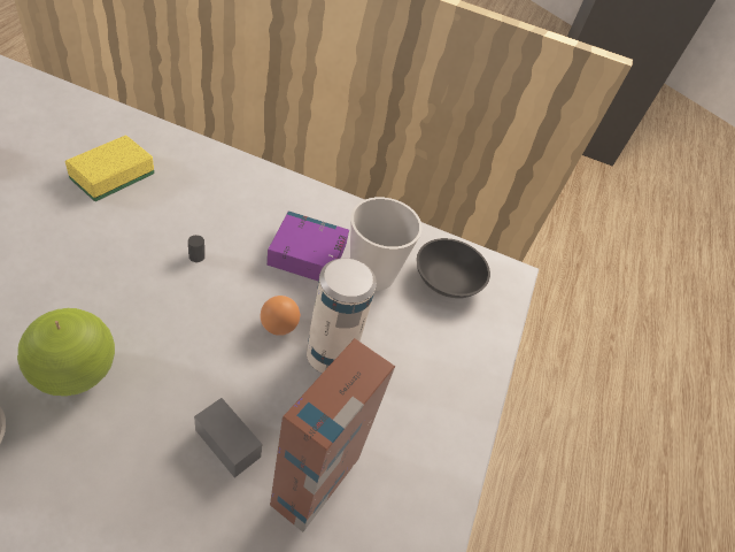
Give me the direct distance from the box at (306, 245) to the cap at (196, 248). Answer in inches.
4.9 inches
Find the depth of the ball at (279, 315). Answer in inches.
24.4 inches
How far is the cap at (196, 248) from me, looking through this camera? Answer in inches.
26.7 inches
